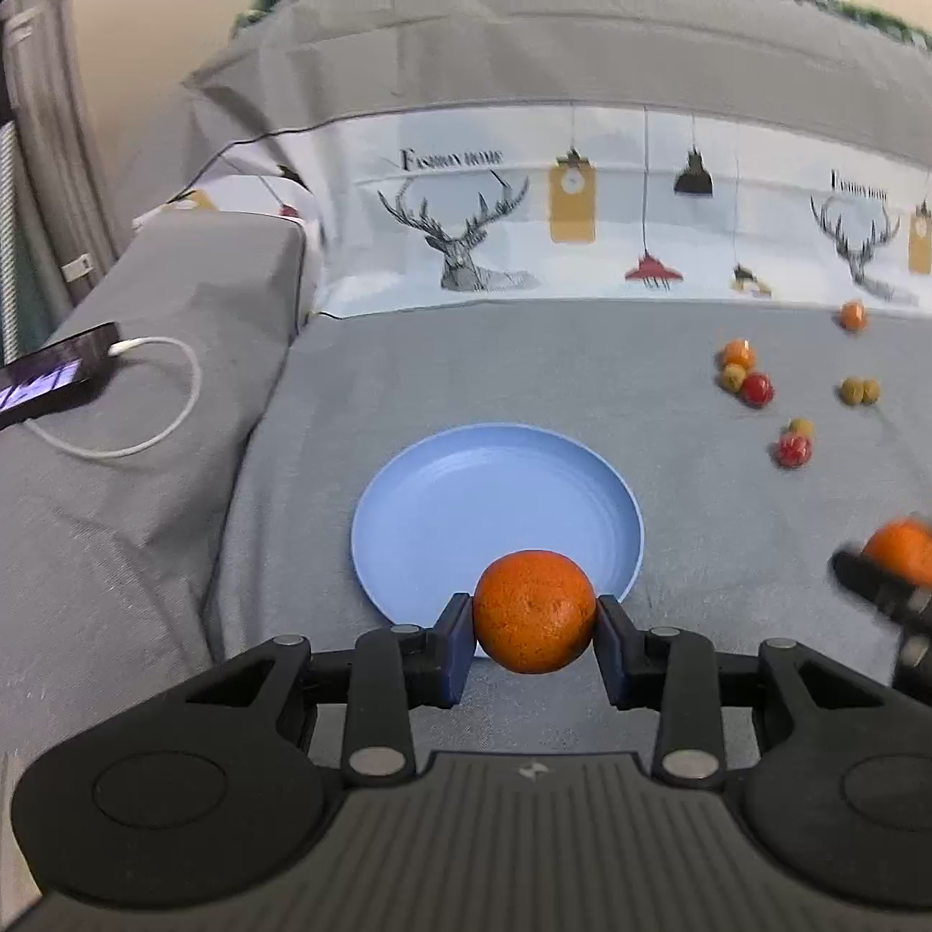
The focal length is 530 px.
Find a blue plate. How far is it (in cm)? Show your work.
Pixel: (477, 493)
Edge pixels: (351, 540), (635, 499)
Apparent span = sqrt((635 - 351)^2 + (540 - 499)^2) = 287 px
Real span: about 19.9 cm
Distance from the camera = focal length * real span / apparent span = 530 * 19.9 / 287 = 36.7 cm
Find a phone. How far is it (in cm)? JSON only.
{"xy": [87, 367], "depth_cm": 23.6}
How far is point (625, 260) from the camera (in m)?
0.660
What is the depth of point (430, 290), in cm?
62.1
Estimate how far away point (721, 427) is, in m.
0.465
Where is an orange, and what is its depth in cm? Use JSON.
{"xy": [533, 606], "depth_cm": 13.3}
